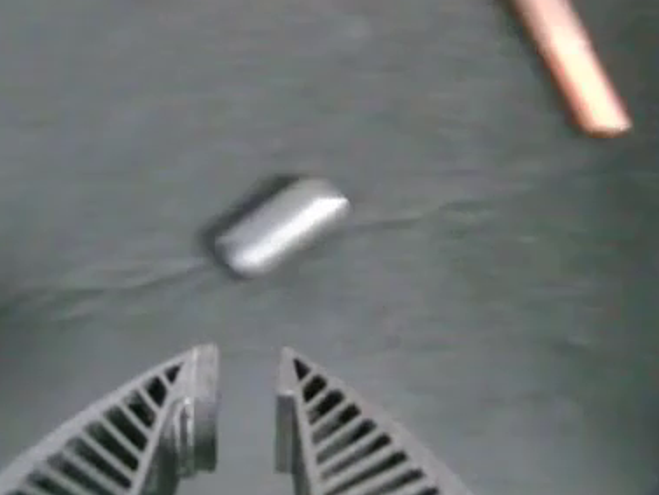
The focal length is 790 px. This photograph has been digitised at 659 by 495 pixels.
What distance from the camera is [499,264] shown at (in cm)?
24.2

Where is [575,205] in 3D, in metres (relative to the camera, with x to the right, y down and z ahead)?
(0.074, -0.012, 0.245)

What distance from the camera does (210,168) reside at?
25.2 centimetres

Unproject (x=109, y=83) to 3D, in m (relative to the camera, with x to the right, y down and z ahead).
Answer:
(-0.073, -0.054, 0.259)

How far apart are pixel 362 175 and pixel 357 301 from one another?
1.56 inches

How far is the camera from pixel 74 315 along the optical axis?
0.24m

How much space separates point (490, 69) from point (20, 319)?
168mm

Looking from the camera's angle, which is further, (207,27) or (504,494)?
(207,27)

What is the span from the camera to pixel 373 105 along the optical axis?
254mm

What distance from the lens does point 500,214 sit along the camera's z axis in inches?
9.65

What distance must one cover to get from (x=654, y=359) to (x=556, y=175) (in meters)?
0.06

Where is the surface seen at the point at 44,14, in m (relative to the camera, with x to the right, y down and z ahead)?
(-0.096, -0.079, 0.265)

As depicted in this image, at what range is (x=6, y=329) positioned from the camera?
9.59 inches

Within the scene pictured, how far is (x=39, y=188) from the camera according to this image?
252mm

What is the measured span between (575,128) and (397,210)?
0.195ft

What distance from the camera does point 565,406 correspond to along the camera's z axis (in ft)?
0.77

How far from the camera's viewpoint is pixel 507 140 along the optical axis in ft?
0.82

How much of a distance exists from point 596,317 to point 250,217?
106 mm

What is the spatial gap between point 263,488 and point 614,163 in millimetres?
144

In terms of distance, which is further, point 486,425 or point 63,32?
point 63,32
